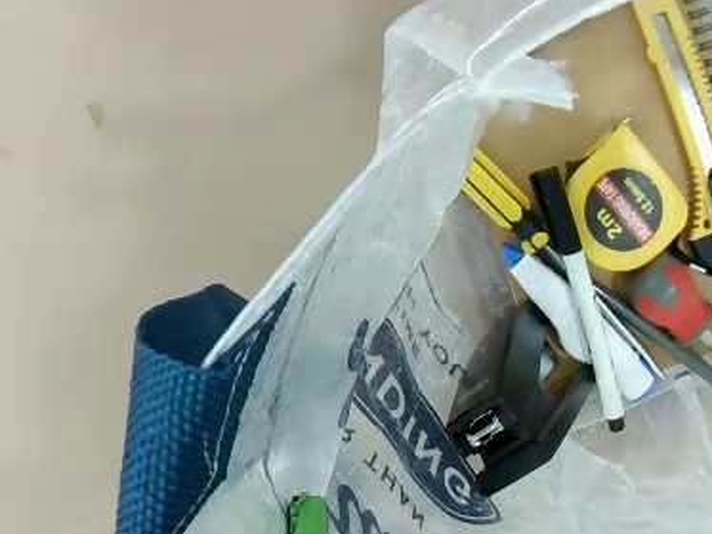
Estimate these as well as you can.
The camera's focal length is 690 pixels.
Input: Give the 3D distance separating the yellow tape measure at <621, 205> and the navy strap at <163, 433>. Measure in cm. Tell me briefly.
Output: The distance is about 25.7 centimeters.
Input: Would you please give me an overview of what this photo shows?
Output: The photo looks down at a translucent plastic bag with dark printed lettering, lying on a plain beige surface. Various stationery items and tools are grouped on the right, including a tape measure, a yellow cutter and a marker. A piece of dark blue woven material is at the lower left.
Input: what is distance of the yellow tape measure at <621, 205> to the camera
Measure in cm. Use a full sentence.
Output: The camera is 30.1 centimeters from the yellow tape measure at <621, 205>.
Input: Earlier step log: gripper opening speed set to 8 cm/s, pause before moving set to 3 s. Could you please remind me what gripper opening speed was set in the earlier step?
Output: 8 cm/s
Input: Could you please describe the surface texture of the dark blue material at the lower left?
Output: It has a coarse woven texture.
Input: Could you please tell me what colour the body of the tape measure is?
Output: Yellow
